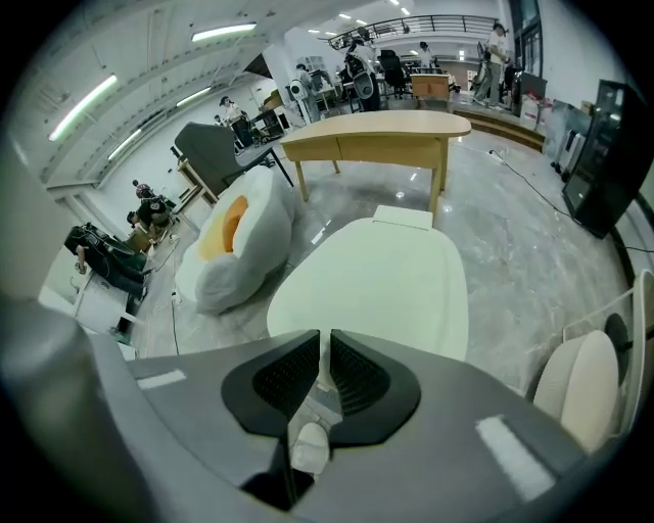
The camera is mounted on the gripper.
range to the beanbag at (240, 240) - 48.3 centimetres
excess range of point (229, 296) relative to the table at (378, 133) - 9.7 centimetres
point (361, 116) rearward offset from point (365, 280) - 48.6 centimetres
distant one of point (370, 246), point (321, 182) - Point (321, 182)
